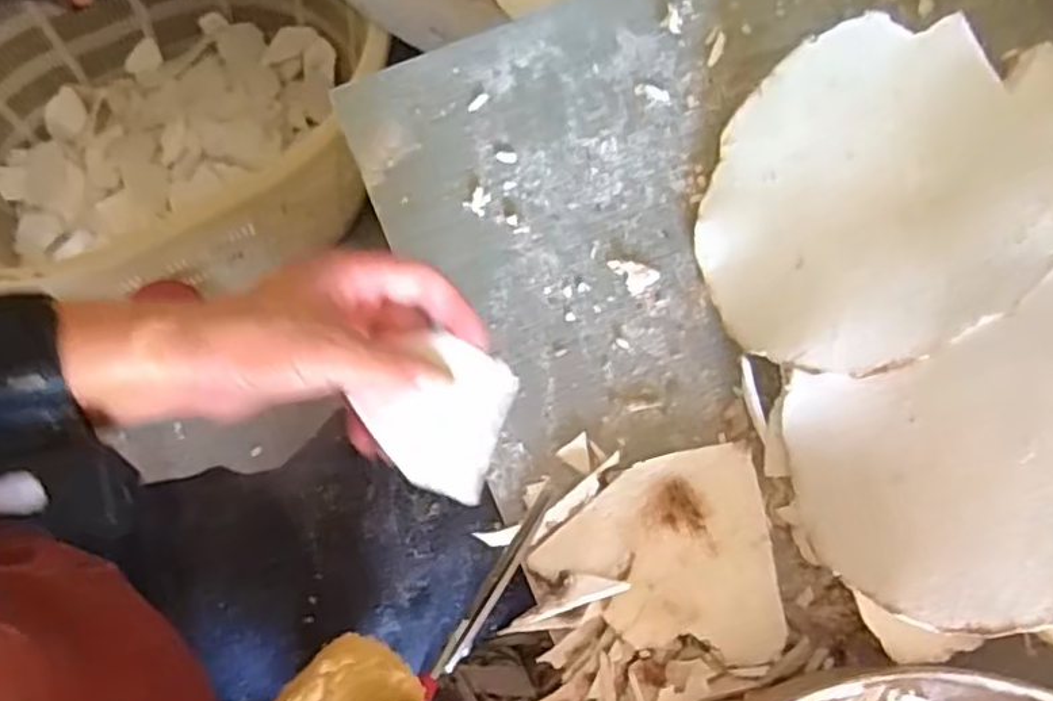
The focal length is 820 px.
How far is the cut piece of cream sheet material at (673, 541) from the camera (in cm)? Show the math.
Opposite edges: (527, 561), (775, 561)
Real span ≈ 12.2 cm
Span in the image = 775 - 527 = 248 px
Depth = focal length * real span / span in the image = 820 * 12.2 / 248 = 40.3 cm
